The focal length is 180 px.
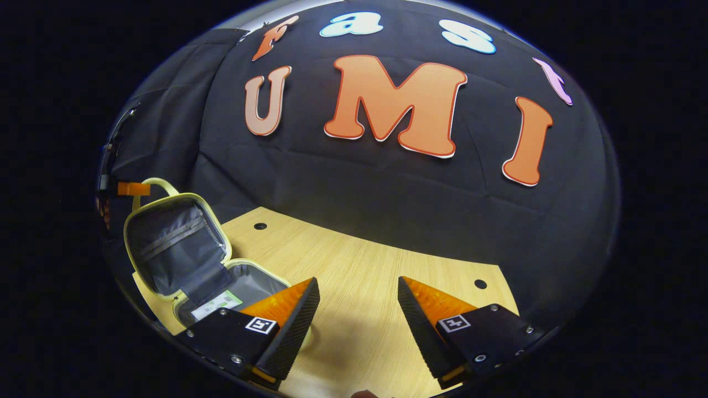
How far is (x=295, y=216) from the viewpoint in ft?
2.236

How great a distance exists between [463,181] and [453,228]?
0.556 ft

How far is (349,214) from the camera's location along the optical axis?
58.5 cm

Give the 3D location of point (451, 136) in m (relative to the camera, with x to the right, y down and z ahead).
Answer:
(0.240, -0.191, 0.366)

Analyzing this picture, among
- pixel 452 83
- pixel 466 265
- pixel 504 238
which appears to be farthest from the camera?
pixel 466 265

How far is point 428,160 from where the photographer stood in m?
0.418

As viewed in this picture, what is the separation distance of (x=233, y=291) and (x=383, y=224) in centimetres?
49.1

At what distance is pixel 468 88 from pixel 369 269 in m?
0.636

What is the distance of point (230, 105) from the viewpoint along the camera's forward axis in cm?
51.8

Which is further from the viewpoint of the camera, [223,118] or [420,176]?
[223,118]

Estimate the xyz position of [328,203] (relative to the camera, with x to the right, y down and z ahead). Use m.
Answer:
(-0.090, -0.002, 0.592)

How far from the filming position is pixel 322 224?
653 mm

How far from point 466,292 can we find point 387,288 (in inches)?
9.98

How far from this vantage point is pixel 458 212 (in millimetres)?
451

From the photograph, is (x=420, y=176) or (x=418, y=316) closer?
(x=418, y=316)

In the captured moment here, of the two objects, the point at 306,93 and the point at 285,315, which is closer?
the point at 285,315

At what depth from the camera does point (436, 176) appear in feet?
1.410

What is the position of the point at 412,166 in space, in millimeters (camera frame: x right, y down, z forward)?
(149, -112, 441)

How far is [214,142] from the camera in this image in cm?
64.6

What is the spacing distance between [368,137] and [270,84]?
0.437m

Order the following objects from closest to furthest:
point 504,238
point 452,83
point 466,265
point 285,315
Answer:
point 285,315 < point 452,83 < point 504,238 < point 466,265

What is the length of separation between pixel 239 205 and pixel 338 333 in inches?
30.13

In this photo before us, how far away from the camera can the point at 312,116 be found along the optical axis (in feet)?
1.518
